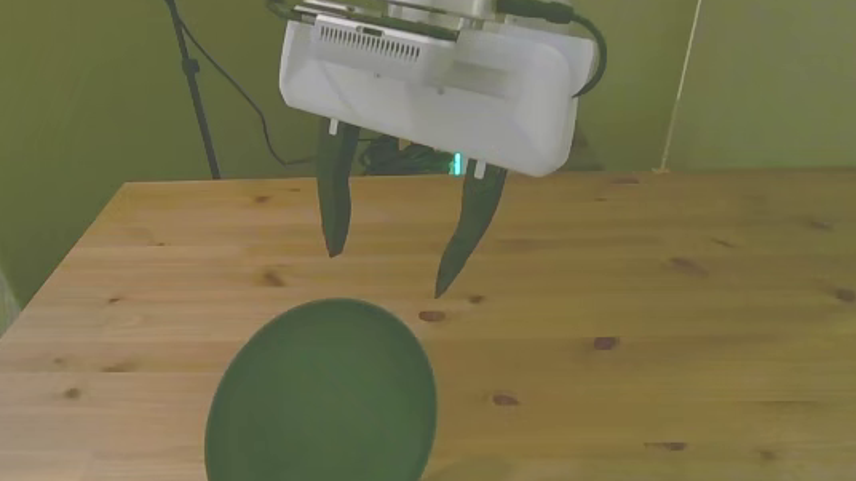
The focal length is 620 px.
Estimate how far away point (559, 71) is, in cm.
33.8
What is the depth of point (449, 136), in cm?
37.7
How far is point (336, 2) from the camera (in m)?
0.385
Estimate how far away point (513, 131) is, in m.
0.357
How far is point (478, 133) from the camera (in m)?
0.367
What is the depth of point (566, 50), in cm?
33.7
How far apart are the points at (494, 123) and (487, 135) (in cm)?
0.8
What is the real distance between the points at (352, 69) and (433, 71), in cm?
5.8
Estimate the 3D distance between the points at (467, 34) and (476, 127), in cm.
5.3
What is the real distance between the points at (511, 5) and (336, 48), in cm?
11.6
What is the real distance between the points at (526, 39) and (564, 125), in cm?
5.2
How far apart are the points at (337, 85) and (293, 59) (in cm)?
3.9
